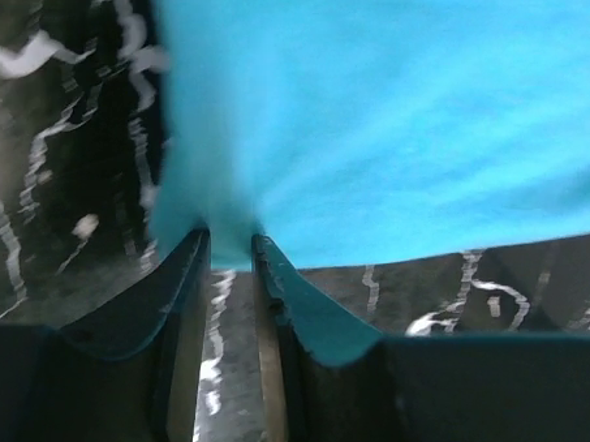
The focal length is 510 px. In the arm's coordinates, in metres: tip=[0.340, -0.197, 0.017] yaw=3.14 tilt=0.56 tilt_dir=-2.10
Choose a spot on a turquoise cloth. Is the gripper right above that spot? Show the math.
Turquoise cloth: at (409, 46)
Where the gripper would land: (222, 242)
Gap right in the picture ≈ 0.053 m
Gap up in the picture ≈ 0.057 m
Picture right, in the arm's axes = (cos(yaw), sin(yaw)) = (cos(3.14), sin(3.14)) = (-1.000, 0.002)
Picture up, in the arm's axes = (-sin(yaw), cos(yaw)) = (-0.002, -1.000)
Move = gap right * picture right + gap up * picture up = 0.053 * (-1.000, 0.002) + 0.057 * (-0.002, -1.000) = (-0.053, -0.057) m
New position = tip + move = (0.340, -0.197) + (-0.053, -0.057) = (0.287, -0.254) m
Length of the move = sqrt((-0.053)^2 + (-0.057)^2) = 0.078 m
Lined up (within 0.02 m)? 0.078 >= 0.02, so no
